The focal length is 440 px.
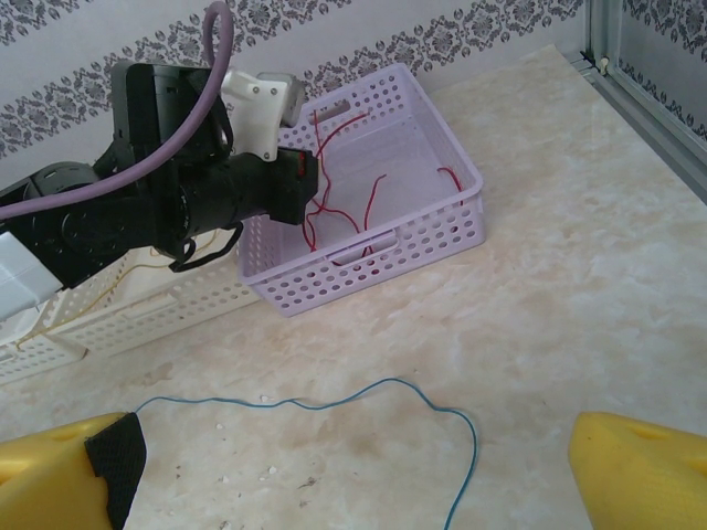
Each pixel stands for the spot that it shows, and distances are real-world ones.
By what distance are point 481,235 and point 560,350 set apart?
141mm

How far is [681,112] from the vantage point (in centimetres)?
51.9

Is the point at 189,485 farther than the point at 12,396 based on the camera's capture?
No

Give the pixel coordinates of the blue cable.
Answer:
(397, 380)

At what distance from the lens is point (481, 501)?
30.1 cm

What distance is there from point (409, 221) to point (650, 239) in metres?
0.22

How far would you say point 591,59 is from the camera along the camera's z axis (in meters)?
0.64

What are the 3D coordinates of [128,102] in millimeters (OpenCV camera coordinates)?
(-146, -109, 280)

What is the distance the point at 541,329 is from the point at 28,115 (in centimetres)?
83.9

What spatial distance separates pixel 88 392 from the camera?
528 millimetres

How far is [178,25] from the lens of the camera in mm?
625

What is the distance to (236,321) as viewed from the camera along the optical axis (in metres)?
0.51

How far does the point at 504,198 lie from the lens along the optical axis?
48.6 cm

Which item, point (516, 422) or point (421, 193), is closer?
point (516, 422)

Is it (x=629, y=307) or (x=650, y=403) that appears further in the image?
(x=629, y=307)

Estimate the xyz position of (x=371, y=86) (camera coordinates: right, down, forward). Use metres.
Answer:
(0.026, -0.268, 0.634)

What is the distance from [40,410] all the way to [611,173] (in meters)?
0.72

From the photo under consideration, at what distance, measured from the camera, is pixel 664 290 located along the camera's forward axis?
1.149 ft
